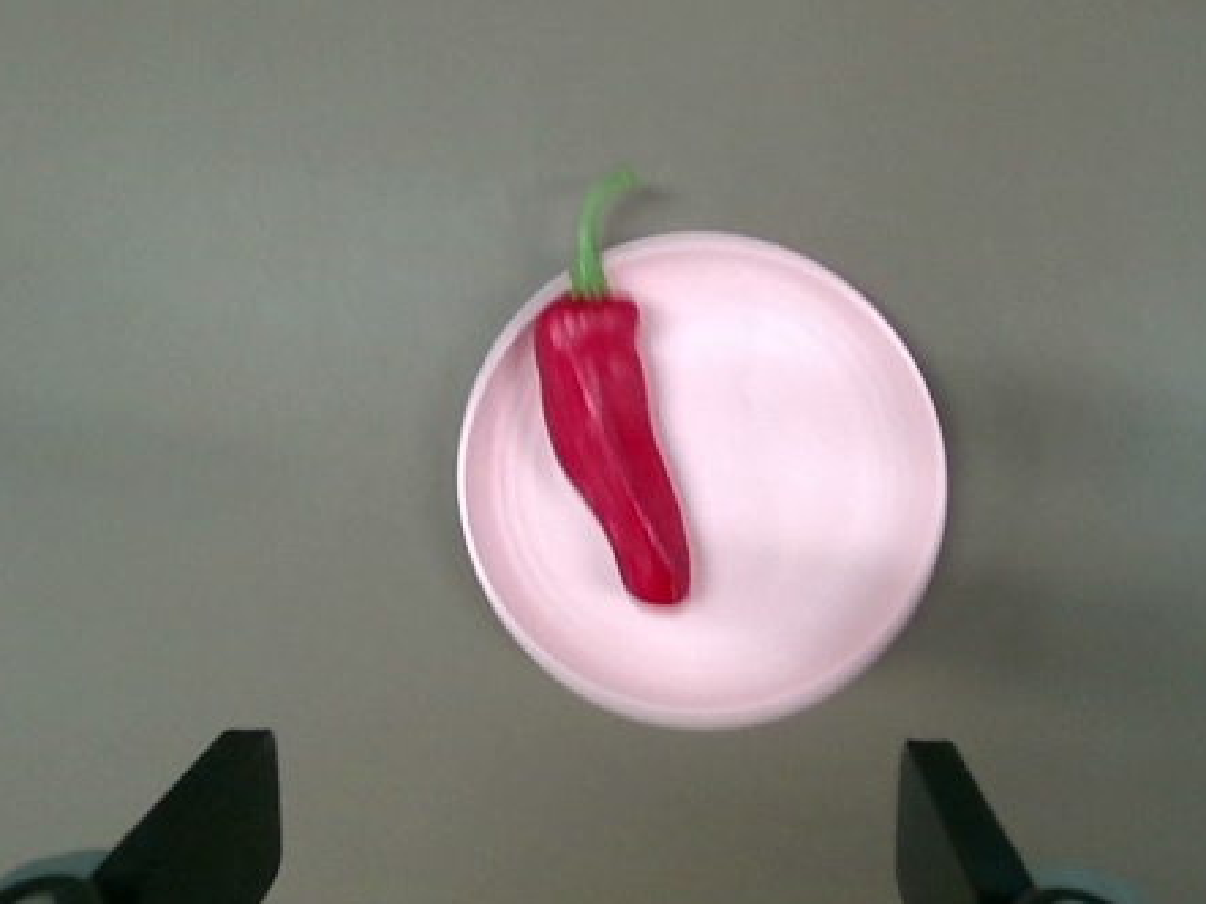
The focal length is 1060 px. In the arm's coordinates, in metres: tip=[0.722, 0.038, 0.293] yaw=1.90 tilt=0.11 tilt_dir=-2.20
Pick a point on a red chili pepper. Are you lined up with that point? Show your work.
Red chili pepper: at (583, 336)
Where the gripper would land: (674, 556)
Offset right in the picture ≈ -0.032 m
Offset up in the picture ≈ 0.088 m
Picture right, in the arm's axes = (cos(yaw), sin(yaw)) = (cos(1.90), sin(1.90)) = (-0.323, 0.946)
Picture up, in the arm's axes = (-sin(yaw), cos(yaw)) = (-0.946, -0.323)
Move = offset right * picture right + offset up * picture up = -0.032 * (-0.323, 0.946) + 0.088 * (-0.946, -0.323) = (-0.073, -0.059) m
Goal = tip + move = (0.722, 0.038) + (-0.073, -0.059) = (0.649, -0.021) m
Distance to move = sqrt((-0.073)^2 + (-0.059)^2) = 0.094 m
Lined up (within 0.02 m)? 0.094 >= 0.02, so no
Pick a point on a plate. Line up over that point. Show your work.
Plate: at (796, 417)
Where the gripper would land: (674, 556)
Offset right in the picture ≈ 0.051 m
Offset up in the picture ≈ 0.054 m
Picture right, in the arm's axes = (cos(yaw), sin(yaw)) = (cos(1.90), sin(1.90)) = (-0.323, 0.946)
Picture up, in the arm's axes = (-sin(yaw), cos(yaw)) = (-0.946, -0.323)
Move = offset right * picture right + offset up * picture up = 0.051 * (-0.323, 0.946) + 0.054 * (-0.946, -0.323) = (-0.068, 0.031) m
Goal = tip + move = (0.722, 0.038) + (-0.068, 0.031) = (0.654, 0.069) m
Distance to move = sqrt((-0.068)^2 + 0.031^2) = 0.075 m
Lined up before moving (within 0.02 m)? 0.075 >= 0.02, so no
